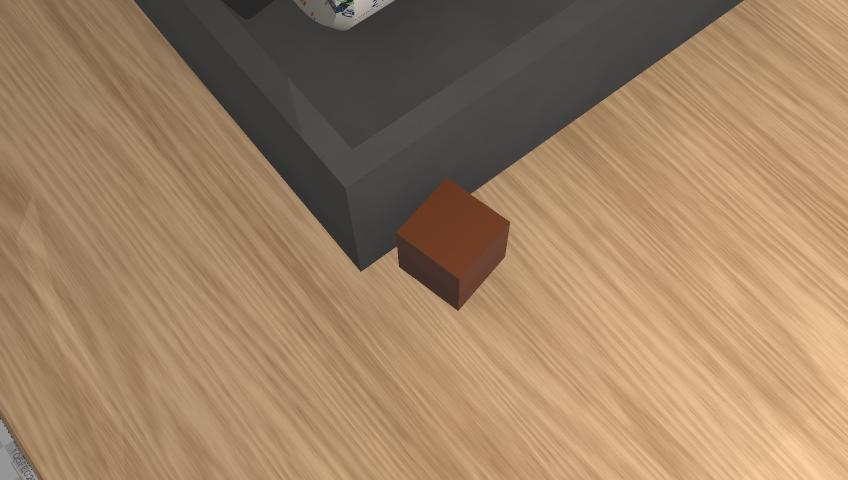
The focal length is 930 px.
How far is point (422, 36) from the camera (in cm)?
46.5
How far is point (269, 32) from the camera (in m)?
0.468
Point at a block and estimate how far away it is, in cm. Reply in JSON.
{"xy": [452, 243], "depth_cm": 38.0}
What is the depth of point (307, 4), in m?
0.454
